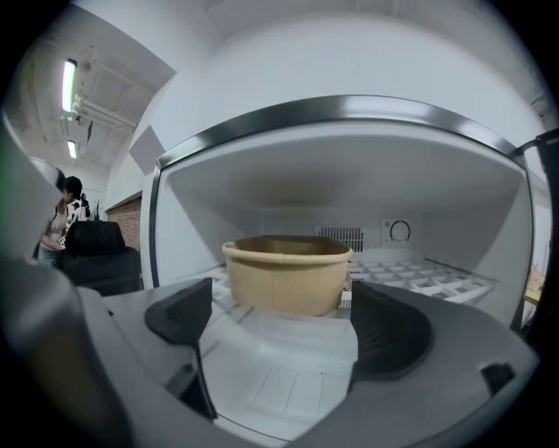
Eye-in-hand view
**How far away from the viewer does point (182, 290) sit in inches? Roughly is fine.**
2 inches

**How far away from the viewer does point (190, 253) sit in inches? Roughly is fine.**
5 inches

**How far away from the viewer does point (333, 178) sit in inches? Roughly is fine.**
4 inches

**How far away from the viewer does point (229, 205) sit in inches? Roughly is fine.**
8 inches

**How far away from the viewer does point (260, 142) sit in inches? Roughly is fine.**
3 inches

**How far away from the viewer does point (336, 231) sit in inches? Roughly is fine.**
10 inches

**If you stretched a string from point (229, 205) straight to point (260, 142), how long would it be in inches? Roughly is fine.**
6 inches

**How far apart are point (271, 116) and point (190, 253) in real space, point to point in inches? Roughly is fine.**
6 inches

